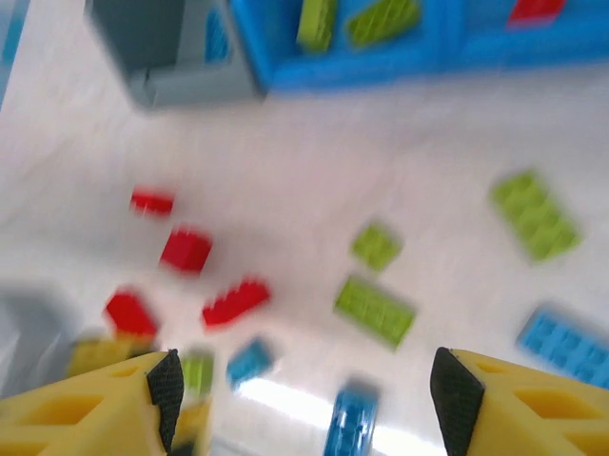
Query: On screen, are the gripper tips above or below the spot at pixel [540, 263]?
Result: In the frame, the gripper tips are below the spot at pixel [540, 263].
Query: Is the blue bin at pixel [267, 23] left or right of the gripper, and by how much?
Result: From here, 1.2 inches to the left.
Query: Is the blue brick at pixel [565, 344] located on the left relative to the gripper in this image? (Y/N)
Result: N
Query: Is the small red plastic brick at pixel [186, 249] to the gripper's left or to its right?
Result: left
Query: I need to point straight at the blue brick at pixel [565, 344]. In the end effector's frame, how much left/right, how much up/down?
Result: To line the gripper up with the blue brick at pixel [565, 344] in its own frame, it should move 7.1 inches to the right and 4.3 inches down.
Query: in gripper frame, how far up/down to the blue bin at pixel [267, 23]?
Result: The gripper's vertical error to the blue bin at pixel [267, 23], expressed in its own frame, is 3.6 inches up.
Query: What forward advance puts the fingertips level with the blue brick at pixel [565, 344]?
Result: I'd say 4.9 inches.
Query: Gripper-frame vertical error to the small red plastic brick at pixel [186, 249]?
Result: The up/down offset of the small red plastic brick at pixel [186, 249] from the tool axis, in the tool frame, is 4.3 inches down.
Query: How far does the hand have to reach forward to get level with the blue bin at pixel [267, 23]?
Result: About 11.8 inches, forward only.
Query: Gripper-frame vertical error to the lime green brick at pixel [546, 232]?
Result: The gripper's vertical error to the lime green brick at pixel [546, 232], expressed in its own frame, is 1.8 inches down.
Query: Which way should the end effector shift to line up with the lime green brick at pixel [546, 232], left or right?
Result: It's right for the lime green brick at pixel [546, 232].
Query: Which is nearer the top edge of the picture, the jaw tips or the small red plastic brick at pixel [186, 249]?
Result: The small red plastic brick at pixel [186, 249] is nearer the top of the picture than the jaw tips.
